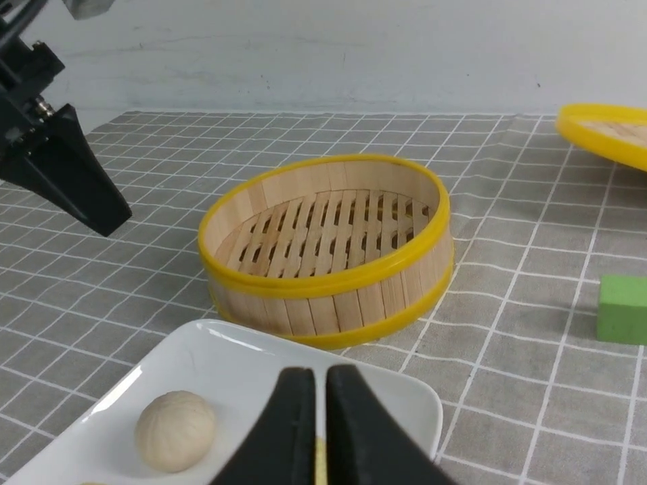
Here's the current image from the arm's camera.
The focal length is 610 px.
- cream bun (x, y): [175, 431]
